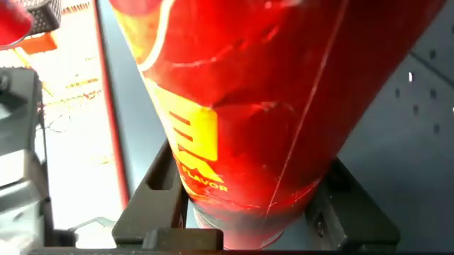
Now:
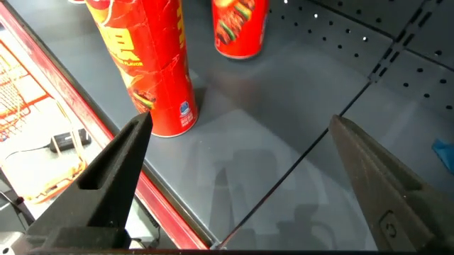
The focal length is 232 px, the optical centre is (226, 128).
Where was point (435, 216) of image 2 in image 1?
on the gripper
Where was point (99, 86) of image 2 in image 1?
[140, 118]
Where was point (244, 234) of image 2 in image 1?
out of view
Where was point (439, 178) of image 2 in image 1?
out of view
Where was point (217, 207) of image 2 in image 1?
out of view
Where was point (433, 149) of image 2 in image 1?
out of view
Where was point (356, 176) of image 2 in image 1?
on the gripper
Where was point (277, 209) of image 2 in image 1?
out of view
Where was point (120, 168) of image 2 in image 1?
on the gripper
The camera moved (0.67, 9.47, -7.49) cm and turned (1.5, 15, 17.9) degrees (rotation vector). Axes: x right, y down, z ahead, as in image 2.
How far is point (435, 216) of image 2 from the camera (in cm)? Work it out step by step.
Same point in image 1: it moves with the camera, so can't triangulate
Estimated depth ~ 6.9 cm
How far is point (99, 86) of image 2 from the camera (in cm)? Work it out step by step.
Same point in image 1: (140, 118)
Lens distortion: small
Corrected for the turn = (140, 118) rotated by (-1.5, -15, -17.9) degrees = (65, 164)
Parallax in y = 164 - 86 = 78 px
Pixels from centre = 164 - 128 = 36 px
Depth = (focal length * move down - pixels from centre * move ahead) / parallax = (232 * 9.47 - 36 * (-7.49)) / 78 = (2197.04 - (-269.64)) / 78 = 2466.68 / 78 = 31.6 cm
